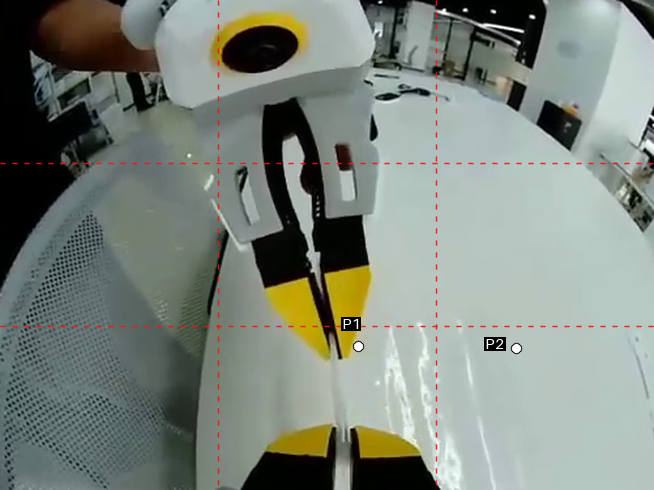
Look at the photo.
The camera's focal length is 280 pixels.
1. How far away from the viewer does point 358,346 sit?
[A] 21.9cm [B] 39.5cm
[A] 21.9cm
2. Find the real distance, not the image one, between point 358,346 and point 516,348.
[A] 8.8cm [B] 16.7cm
[B] 16.7cm
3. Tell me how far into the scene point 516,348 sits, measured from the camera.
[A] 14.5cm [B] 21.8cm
[B] 21.8cm
